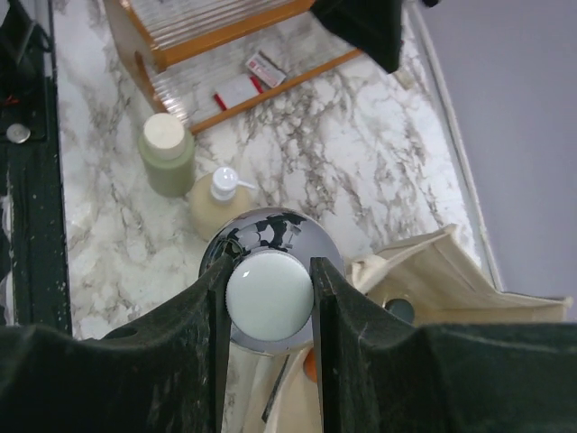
### farther from camera: the point at (253, 246) than the point at (332, 168)? (Y/N)
N

### Distance of the point at (174, 377) from the lens?
0.065 meters

### What is the depth value of the point at (297, 80)?
0.642 meters

